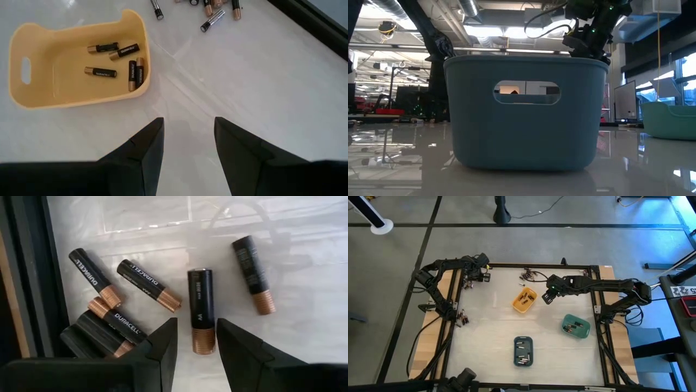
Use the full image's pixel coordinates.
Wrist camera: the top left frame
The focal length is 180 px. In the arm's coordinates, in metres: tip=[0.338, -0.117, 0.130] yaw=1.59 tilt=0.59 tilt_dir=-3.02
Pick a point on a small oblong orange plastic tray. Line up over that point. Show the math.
Small oblong orange plastic tray: pixel (71, 59)
Where the gripper would land: (188, 134)
Error right in the image ≈ -0.168 m
Error up in the image ≈ 0.102 m
Image right, in the arm's axes = (cos(yaw), sin(yaw)) = (cos(1.59), sin(1.59)) = (-0.019, 1.000)
Image up, in the arm's axes = (-sin(yaw), cos(yaw)) = (-1.000, -0.019)
Move = error right × image right + error up × image up = -0.168 × (-0.019, 1.000) + 0.102 × (-1.000, -0.019) = (-0.099, -0.170) m
Target = tip + move = (0.338, -0.117) + (-0.099, -0.170) = (0.239, -0.287) m
Distance to move = √((-0.099)² + (-0.170)²) = 0.197 m
Lined up before the move (within 0.02 m)? 0.197 ≥ 0.02, so no
